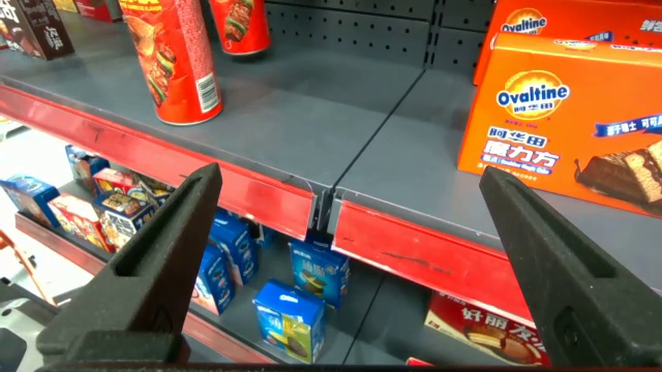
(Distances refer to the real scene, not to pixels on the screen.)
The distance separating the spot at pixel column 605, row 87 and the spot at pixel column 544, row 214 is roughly 176 mm.
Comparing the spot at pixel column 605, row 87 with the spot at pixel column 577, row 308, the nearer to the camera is the spot at pixel column 577, row 308.
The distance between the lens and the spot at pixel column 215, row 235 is 610 mm.
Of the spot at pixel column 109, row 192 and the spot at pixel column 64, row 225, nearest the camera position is the spot at pixel column 109, row 192.
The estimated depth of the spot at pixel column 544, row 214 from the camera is 97 mm.
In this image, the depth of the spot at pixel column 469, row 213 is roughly 245 mm.
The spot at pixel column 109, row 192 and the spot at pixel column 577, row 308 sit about 782 mm from each other.
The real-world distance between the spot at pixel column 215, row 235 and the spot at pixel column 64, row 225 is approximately 466 mm.
